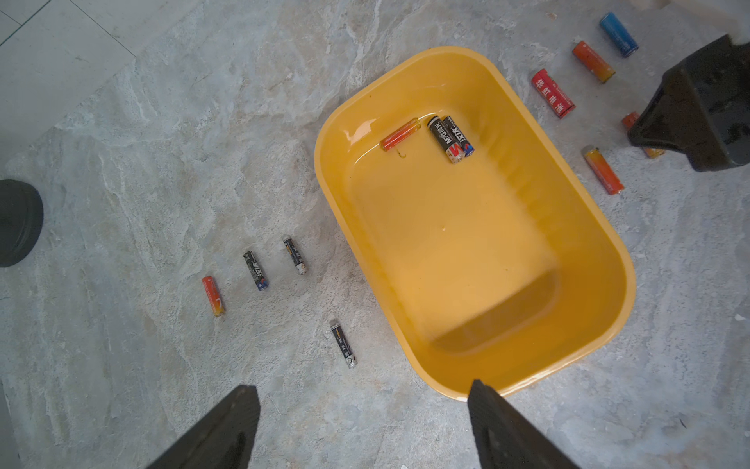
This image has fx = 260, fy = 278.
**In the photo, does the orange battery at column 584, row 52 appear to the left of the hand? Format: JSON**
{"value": false}

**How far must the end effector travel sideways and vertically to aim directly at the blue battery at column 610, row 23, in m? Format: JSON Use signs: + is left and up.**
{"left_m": -0.232, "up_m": 0.150}

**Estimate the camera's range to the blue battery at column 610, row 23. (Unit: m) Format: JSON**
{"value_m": 0.249}

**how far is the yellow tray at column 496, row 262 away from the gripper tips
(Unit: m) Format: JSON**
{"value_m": 0.195}

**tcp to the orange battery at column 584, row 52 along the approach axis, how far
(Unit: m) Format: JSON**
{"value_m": 0.236}

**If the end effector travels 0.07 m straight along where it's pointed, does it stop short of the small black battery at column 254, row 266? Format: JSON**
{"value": true}

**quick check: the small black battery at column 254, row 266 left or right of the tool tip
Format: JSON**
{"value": "left"}

